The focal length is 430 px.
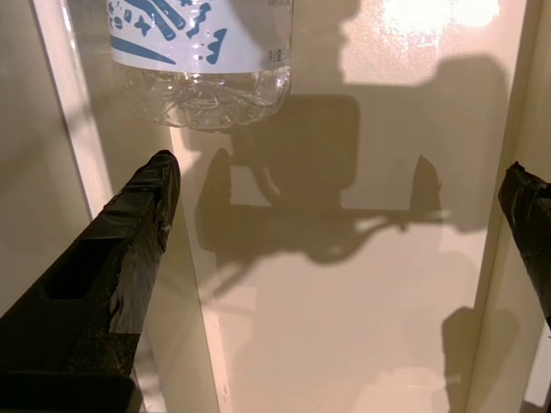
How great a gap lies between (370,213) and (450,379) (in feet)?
0.503

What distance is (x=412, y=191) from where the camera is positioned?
223mm

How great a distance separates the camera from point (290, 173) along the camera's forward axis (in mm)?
227

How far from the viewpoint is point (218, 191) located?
236 millimetres

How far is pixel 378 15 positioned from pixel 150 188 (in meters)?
0.129

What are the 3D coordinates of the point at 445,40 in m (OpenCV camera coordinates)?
(0.076, -0.074, 0.183)

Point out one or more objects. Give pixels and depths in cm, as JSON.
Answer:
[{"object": "bare drawer floor", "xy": [341, 329], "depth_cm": 28.3}]

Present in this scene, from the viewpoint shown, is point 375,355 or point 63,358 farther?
point 375,355

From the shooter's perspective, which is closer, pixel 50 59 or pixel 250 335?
pixel 50 59

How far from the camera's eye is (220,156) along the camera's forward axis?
8.87 inches

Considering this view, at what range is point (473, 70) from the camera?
0.188 metres

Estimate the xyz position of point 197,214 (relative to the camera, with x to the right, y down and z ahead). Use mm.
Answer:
(-43, 4, 245)

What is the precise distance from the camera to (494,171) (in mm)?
210

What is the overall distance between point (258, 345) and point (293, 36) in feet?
0.667

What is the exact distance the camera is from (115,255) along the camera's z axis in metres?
0.089

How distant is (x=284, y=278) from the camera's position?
0.869 ft

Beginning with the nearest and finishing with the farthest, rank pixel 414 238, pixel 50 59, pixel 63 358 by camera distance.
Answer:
pixel 63 358 < pixel 50 59 < pixel 414 238

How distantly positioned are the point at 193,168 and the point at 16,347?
6.66 inches
